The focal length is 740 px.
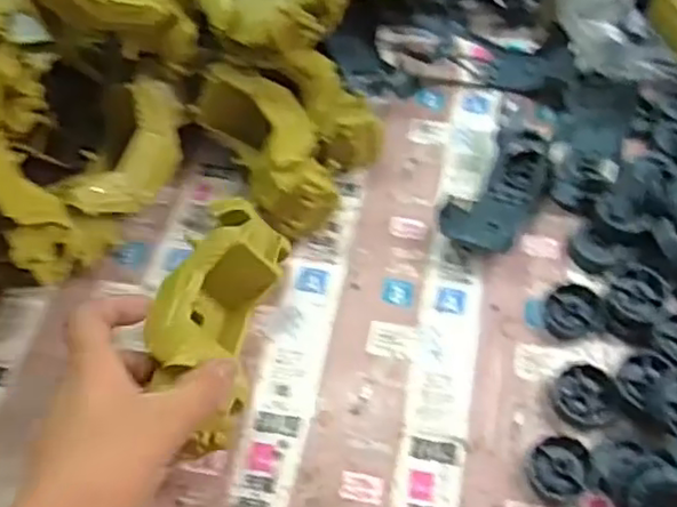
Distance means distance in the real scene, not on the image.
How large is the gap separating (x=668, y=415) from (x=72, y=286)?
39.4 centimetres

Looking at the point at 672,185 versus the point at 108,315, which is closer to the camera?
the point at 108,315

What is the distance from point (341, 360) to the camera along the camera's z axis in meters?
0.48

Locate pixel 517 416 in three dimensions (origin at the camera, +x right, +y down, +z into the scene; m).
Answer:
(0.110, 0.100, 0.453)

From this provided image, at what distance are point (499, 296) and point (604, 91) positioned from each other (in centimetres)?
20.5

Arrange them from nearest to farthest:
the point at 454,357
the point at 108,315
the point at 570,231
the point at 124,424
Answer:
the point at 124,424, the point at 108,315, the point at 454,357, the point at 570,231

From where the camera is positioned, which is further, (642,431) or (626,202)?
(626,202)

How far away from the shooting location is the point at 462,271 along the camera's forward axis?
1.687 feet

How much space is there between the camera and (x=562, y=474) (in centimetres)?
42.4

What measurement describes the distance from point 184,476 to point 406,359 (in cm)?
15.2

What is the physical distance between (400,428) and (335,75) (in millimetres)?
264

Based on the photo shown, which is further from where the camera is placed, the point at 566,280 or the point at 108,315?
the point at 566,280

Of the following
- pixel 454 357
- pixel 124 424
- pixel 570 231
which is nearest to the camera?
pixel 124 424

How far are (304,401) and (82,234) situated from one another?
0.600ft

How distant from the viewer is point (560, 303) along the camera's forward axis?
1.591 feet

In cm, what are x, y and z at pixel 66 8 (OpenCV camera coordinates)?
(-16.8, -15.2, 46.8)

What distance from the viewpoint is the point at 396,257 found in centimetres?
52.4

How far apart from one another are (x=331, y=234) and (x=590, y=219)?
0.606ft

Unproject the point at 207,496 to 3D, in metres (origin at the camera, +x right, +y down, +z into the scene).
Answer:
(-0.076, 0.141, 0.435)

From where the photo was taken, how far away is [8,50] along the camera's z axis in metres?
0.45

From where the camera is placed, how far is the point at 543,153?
21.24 inches

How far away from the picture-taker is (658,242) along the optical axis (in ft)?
1.61

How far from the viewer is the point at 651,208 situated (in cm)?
49.9
